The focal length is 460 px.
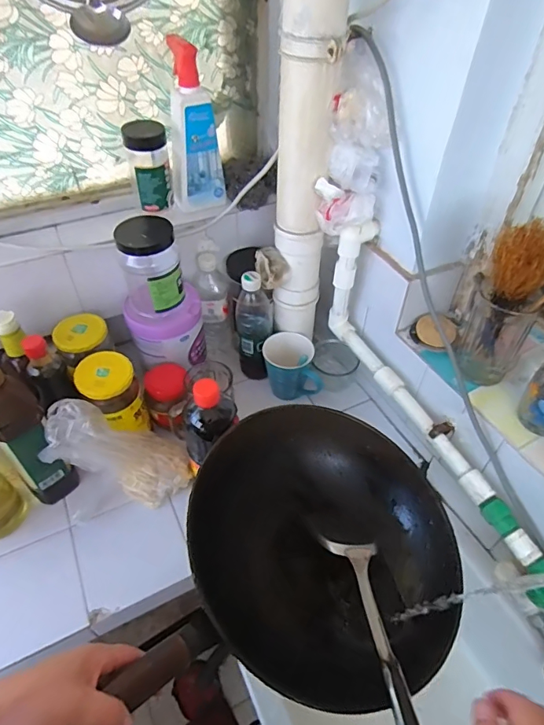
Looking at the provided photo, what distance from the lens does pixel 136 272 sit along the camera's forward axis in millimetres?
700

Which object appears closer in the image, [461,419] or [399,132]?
[399,132]

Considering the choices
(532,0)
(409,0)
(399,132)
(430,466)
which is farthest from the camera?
(430,466)

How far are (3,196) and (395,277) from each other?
619 millimetres

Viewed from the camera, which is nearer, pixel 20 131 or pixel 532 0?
pixel 532 0

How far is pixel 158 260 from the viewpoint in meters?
0.698

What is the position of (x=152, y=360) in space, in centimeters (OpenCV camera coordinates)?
(-20.9, -0.3, 80.3)

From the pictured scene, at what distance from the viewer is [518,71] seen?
0.518m

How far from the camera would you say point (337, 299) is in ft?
2.598

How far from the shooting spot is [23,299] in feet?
2.455

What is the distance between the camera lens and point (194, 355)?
0.824 m

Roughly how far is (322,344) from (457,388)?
29.4cm

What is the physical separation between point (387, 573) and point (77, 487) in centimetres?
49.6

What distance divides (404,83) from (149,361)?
1.841 ft

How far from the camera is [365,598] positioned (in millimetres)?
511

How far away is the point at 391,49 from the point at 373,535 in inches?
24.59

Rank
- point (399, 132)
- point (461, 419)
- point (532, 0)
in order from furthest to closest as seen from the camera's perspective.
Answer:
point (461, 419) → point (399, 132) → point (532, 0)

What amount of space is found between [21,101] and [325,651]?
807 mm

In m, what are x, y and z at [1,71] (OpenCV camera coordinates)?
(-0.363, -0.391, 0.619)

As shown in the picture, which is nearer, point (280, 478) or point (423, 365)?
point (280, 478)

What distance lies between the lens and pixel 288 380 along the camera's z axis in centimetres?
82.7

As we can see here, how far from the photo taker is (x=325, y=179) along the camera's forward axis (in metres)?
0.633

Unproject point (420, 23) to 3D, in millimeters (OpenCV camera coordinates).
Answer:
(169, -387, 527)
